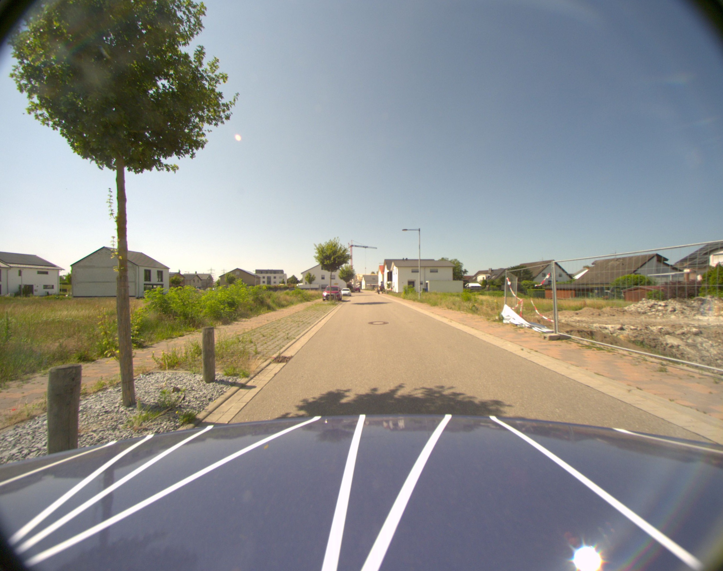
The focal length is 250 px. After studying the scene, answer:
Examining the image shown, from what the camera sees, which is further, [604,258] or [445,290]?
[604,258]

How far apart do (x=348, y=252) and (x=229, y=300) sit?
12.2 m

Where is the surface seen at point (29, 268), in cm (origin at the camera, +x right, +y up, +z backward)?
(-6724, 402, -5114)

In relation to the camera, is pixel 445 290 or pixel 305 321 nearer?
pixel 305 321

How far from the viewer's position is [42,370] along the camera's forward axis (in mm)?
4645

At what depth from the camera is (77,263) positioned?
4795 centimetres

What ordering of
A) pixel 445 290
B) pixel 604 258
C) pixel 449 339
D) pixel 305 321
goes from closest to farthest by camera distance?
pixel 449 339
pixel 305 321
pixel 445 290
pixel 604 258

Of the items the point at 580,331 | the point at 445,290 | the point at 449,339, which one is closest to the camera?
the point at 449,339

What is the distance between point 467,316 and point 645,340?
5.80 metres

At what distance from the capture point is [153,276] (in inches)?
2036

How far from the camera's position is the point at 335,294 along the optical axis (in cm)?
2619

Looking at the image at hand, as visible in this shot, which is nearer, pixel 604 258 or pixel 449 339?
pixel 449 339

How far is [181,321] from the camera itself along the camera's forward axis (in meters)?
8.68

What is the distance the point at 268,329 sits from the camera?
32.2 feet

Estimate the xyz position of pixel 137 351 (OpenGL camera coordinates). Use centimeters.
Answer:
(-543, -153, -612)

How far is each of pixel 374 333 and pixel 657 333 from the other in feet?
33.3

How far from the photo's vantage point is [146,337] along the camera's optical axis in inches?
279

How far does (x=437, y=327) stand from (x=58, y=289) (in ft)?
276

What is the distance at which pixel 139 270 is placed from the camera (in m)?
48.5

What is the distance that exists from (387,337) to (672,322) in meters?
12.6

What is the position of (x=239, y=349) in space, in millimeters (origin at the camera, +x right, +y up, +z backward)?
(-3273, -1610, -6732)

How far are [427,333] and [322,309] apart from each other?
10.2 m

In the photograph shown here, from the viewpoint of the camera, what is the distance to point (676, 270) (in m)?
53.2
